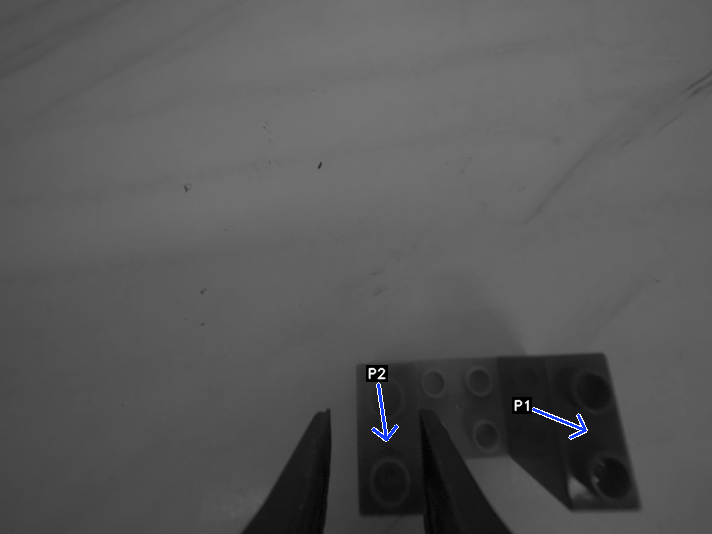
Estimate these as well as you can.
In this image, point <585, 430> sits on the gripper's right.
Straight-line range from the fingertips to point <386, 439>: 28mm.
